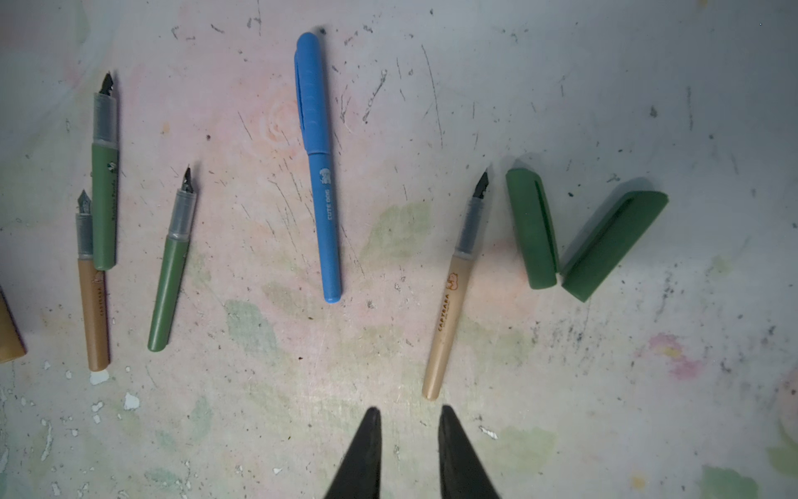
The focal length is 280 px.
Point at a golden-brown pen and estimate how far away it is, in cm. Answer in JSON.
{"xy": [453, 293], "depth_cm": 15.2}
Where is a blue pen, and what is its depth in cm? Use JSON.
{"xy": [319, 173], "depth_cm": 15.8}
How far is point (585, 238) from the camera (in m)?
0.15
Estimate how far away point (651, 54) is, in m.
0.13
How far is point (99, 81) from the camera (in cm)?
19.3
